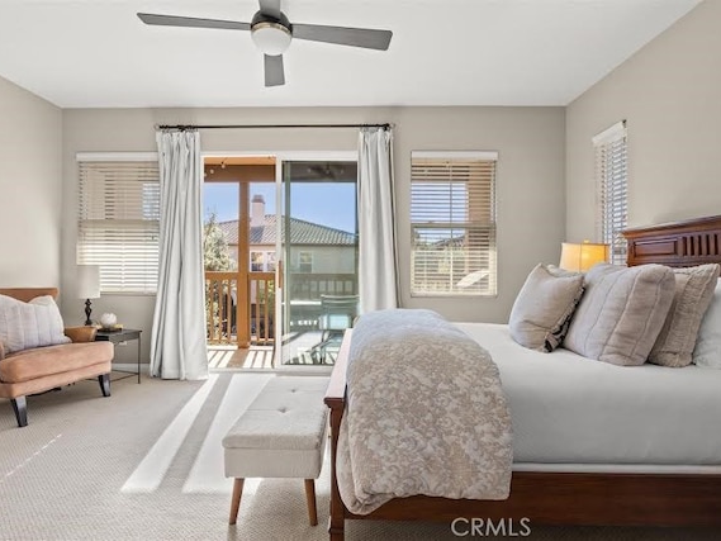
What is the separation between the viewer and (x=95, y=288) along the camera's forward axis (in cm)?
414

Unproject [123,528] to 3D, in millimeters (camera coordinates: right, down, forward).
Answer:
(-1011, 1101, 1878)

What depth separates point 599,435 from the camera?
1.60m

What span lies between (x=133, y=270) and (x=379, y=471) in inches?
162

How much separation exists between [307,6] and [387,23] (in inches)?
21.9

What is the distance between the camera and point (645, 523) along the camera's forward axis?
5.28 feet

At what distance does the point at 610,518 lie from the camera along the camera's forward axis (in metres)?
1.60

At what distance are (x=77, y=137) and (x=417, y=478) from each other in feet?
16.2

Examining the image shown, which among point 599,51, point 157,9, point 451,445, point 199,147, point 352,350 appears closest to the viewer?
point 451,445

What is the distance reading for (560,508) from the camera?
1.60 meters

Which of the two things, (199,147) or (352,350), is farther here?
(199,147)

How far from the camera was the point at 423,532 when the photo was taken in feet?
6.16

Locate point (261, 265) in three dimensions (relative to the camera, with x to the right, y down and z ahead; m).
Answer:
(-1.50, -0.08, 6.70)

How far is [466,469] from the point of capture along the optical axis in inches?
58.5

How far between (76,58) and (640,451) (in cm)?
443

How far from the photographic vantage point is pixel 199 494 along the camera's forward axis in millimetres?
2188

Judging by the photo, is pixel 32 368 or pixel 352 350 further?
pixel 32 368

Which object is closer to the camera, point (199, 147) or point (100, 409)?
point (100, 409)

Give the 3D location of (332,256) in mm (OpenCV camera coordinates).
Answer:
(-294, -145, 4639)

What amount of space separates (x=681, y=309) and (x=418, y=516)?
139cm

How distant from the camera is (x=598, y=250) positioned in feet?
11.3

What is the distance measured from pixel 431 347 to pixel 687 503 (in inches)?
40.9

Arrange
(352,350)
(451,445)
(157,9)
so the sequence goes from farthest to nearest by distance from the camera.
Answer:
(157,9) > (352,350) > (451,445)
